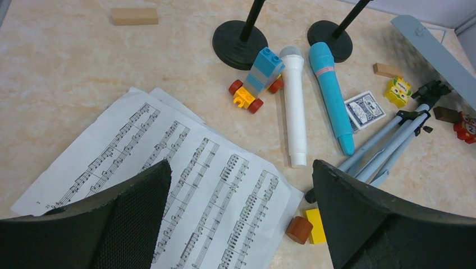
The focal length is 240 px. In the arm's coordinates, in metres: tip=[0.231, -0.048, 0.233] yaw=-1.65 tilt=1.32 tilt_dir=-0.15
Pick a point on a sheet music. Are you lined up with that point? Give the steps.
Sheet music: at (184, 185)
Spot straight below the gripper: (199, 211)
Offset right in the image ≈ -0.023 m
Offset up in the image ≈ 0.034 m
Image right, in the arm's axes = (cos(yaw), sin(yaw)) = (cos(-1.65), sin(-1.65)) = (-0.079, -0.997)
Image up, in the arm's axes = (-sin(yaw), cos(yaw)) = (0.997, -0.079)
Move = offset right × image right + offset up × image up = -0.023 × (-0.079, -0.997) + 0.034 × (0.997, -0.079) = (0.036, 0.020) m
Target = tip + move = (0.231, -0.048) + (0.036, 0.020) = (0.267, -0.028) m
Length of the move = √(0.036² + 0.020²) = 0.041 m
Lined up (within 0.02 m)? 0.041 ≥ 0.02, so no
